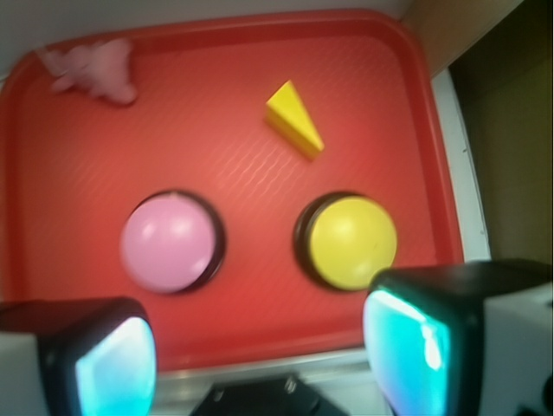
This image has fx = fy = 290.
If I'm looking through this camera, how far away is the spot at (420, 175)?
27.0 cm.
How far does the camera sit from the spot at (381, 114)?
27.2 cm.
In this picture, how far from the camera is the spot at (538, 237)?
22.8 cm.
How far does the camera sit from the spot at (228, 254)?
25.3 cm.
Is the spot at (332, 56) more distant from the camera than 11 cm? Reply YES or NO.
YES.
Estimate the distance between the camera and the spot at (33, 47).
25.0 cm.
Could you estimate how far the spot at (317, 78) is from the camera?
27.3 cm.
